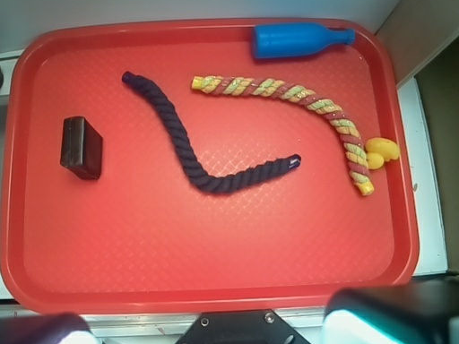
1. need width of the blue bottle at (297, 40)
Measure in centimetres. Reply in plain English.
Around 3.3 centimetres, I'd say.
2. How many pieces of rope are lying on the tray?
Two pieces
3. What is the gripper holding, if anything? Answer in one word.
Nothing
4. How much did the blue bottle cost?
Can't tell from the photo
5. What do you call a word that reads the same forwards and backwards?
A palindrome
6. Report the point-to-point distance between the red tray at (212, 245) and the blue bottle at (297, 40). Measure in centimetres. Reply in plain English.
I'd say 23.1 centimetres.
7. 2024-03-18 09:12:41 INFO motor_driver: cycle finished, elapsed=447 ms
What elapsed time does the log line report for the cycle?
The log line reports an elapsed time of 447 ms.
